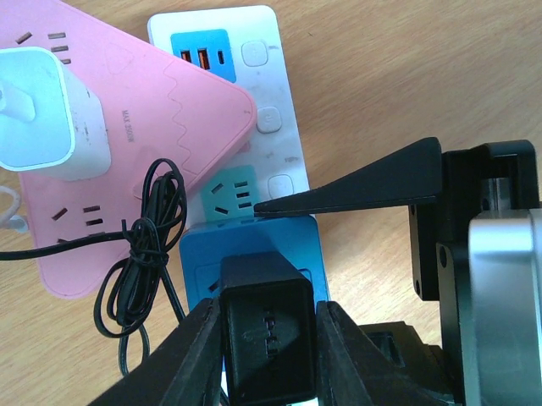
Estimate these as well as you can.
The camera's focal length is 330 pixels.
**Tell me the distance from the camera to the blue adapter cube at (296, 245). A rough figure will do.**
14 centimeters

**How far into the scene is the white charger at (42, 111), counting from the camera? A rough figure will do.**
12 centimeters

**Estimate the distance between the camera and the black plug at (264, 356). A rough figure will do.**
9 centimeters

